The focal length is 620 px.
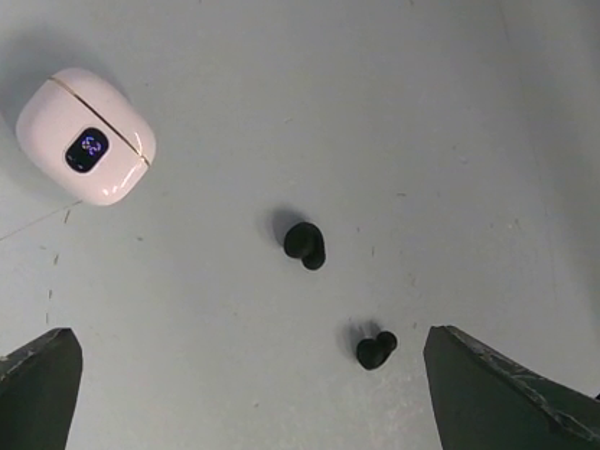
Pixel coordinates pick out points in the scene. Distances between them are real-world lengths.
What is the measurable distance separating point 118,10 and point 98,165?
2.78 inches

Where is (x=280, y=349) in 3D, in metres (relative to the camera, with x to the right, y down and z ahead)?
(-0.011, 0.069, 0.337)

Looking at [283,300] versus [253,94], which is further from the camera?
[283,300]

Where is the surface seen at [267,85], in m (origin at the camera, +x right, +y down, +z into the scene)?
(-0.017, -0.069, 0.314)

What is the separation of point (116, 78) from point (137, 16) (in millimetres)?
29

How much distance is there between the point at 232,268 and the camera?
12.39 inches

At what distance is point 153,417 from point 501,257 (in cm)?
25.7

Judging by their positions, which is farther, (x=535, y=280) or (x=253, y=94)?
(x=535, y=280)

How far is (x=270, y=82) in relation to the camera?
0.314 metres

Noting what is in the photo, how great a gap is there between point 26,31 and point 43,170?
0.188 feet

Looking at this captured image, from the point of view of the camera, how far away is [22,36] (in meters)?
0.247

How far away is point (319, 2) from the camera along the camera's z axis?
0.324m

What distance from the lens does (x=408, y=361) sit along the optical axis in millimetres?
394

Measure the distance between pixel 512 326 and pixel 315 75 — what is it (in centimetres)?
24.0

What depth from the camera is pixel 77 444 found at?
0.280 meters

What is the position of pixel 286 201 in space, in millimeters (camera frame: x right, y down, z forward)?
(-8, -12, 328)

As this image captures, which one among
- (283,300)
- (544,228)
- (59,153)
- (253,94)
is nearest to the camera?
(59,153)

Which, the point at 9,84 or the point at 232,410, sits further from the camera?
the point at 232,410

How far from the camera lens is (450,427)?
0.424 feet

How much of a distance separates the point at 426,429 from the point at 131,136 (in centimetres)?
27.9

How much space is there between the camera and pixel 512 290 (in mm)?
443

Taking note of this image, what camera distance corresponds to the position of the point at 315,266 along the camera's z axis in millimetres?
335

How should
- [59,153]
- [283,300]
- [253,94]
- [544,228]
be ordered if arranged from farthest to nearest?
[544,228]
[283,300]
[253,94]
[59,153]
